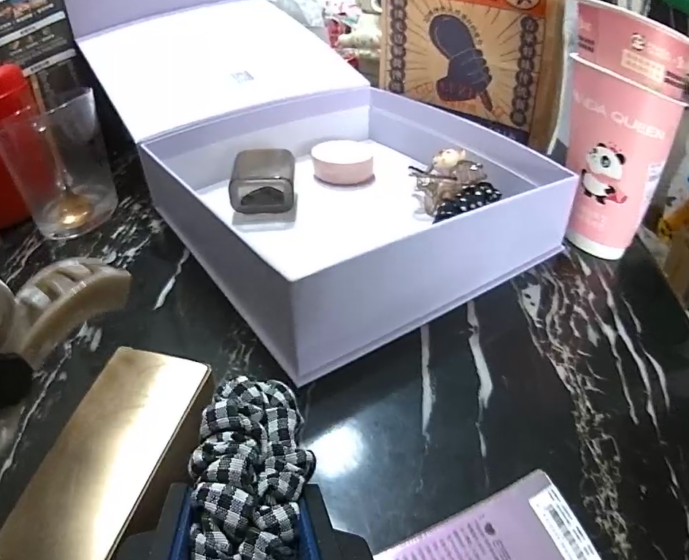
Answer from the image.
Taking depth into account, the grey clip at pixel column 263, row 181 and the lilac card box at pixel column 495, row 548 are 25.0 cm apart.
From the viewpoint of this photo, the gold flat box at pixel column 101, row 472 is 12.2 cm away.
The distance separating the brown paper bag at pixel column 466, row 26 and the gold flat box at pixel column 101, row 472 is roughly 39.4 cm.
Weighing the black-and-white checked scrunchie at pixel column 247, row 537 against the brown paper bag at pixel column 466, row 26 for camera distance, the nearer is the black-and-white checked scrunchie.
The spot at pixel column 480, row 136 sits 32.6 cm from the camera.
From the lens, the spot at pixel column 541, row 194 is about 24.5 cm away.
